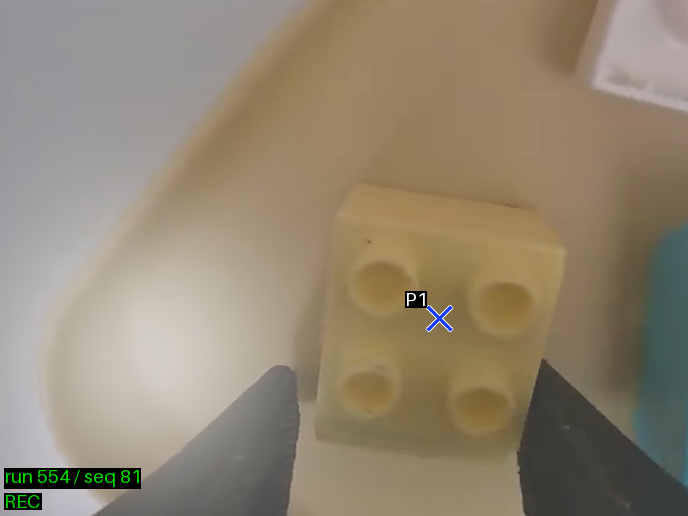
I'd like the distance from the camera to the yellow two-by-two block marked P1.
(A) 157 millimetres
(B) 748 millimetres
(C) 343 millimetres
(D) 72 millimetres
(D)
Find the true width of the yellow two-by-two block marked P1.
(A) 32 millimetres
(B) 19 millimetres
(A)
